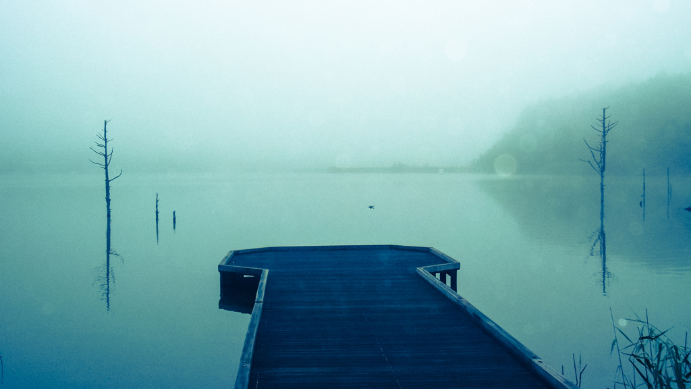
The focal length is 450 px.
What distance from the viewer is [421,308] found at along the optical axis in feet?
24.3

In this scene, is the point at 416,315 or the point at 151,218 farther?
the point at 151,218

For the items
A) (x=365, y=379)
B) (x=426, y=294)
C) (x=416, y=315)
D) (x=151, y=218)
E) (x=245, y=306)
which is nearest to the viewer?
(x=365, y=379)

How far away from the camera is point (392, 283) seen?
30.9ft

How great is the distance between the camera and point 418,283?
9.41 meters

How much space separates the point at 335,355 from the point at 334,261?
23.3ft

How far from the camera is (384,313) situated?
715cm

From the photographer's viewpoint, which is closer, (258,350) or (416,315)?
(258,350)

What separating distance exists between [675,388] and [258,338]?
23.2ft

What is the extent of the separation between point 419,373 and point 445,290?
3415 mm

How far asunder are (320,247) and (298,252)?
31.4 inches

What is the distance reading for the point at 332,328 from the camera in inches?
251

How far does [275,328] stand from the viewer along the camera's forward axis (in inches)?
249

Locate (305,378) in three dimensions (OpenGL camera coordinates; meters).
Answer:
(-0.42, -1.93, -4.72)

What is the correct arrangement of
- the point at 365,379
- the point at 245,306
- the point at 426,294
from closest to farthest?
the point at 365,379, the point at 426,294, the point at 245,306

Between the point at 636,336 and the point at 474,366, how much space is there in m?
8.23

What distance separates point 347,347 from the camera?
563cm

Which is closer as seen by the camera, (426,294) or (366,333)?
(366,333)

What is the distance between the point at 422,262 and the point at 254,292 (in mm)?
5264

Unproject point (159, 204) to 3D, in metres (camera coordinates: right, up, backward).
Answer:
(-25.23, -1.33, -60.94)

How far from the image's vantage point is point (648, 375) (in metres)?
9.54

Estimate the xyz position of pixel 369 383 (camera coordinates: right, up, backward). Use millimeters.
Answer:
(247, -1955, -4637)

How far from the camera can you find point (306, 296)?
326 inches
